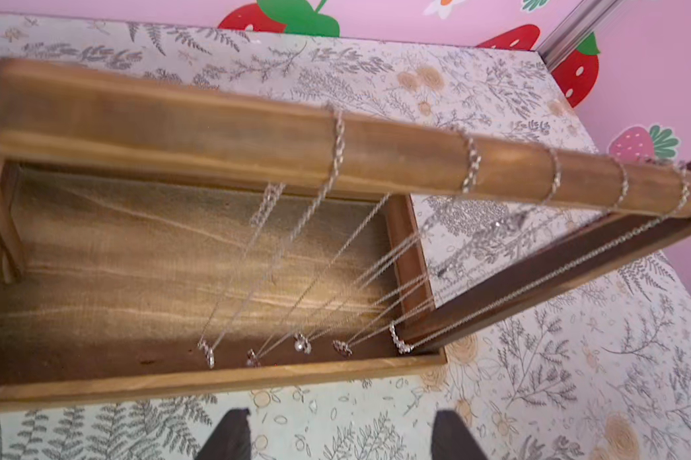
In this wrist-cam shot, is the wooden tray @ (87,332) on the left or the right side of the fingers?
Left, judging by the image.
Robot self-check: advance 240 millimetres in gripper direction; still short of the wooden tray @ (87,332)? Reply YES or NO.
NO
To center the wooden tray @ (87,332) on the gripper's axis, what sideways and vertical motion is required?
It's 161 millimetres to the left and 115 millimetres down.
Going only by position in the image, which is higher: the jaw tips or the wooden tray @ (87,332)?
The wooden tray @ (87,332) is higher in the image.
